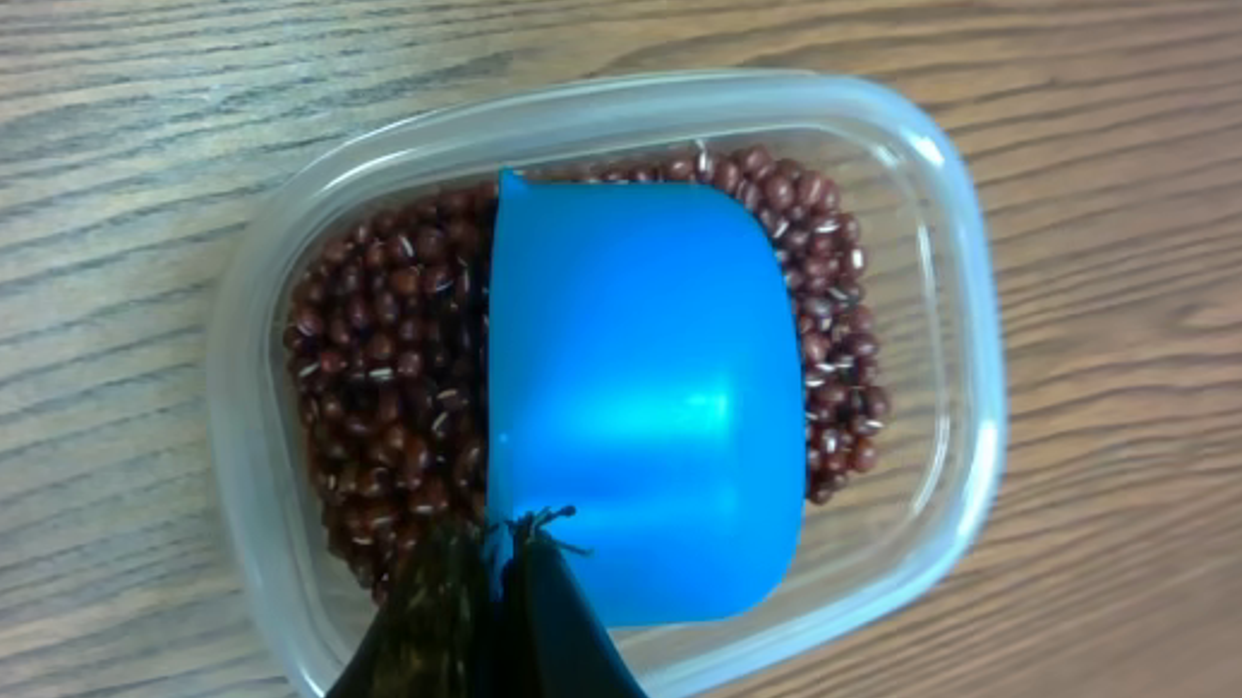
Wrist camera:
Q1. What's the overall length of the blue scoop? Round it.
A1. 3 inches

